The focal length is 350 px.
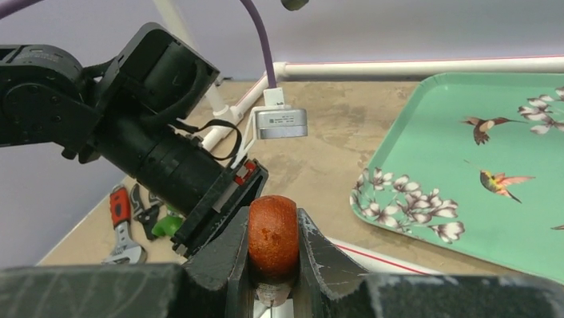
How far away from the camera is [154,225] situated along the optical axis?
562 mm

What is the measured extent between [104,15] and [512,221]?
2.595 feet

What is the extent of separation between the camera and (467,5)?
0.499 meters

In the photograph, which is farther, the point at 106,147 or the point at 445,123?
the point at 445,123

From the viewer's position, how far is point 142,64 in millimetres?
265

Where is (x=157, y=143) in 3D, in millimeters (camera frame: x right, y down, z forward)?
(-102, -12, 283)

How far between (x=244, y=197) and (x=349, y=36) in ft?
1.533

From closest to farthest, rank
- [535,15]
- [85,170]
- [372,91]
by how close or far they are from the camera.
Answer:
[535,15] → [372,91] → [85,170]

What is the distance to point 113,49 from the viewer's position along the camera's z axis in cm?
73.9

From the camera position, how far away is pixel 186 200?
0.286 metres

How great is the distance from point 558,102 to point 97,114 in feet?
1.737

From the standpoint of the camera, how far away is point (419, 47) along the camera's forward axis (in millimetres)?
586

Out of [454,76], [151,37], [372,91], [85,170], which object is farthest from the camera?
[85,170]

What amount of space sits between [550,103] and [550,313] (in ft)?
1.729

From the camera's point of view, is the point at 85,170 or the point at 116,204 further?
the point at 85,170

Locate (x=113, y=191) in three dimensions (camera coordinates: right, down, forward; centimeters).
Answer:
(-33.9, 6.6, 69.1)

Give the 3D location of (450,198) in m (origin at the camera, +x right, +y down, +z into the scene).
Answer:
(0.196, 0.046, 0.402)

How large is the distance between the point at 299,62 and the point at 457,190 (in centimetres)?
46.3

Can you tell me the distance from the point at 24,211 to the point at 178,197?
54.8cm

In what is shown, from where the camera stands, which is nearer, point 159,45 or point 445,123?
point 159,45

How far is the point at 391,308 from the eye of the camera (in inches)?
1.52

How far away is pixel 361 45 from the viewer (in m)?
0.645

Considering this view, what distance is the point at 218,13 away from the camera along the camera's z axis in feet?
2.565
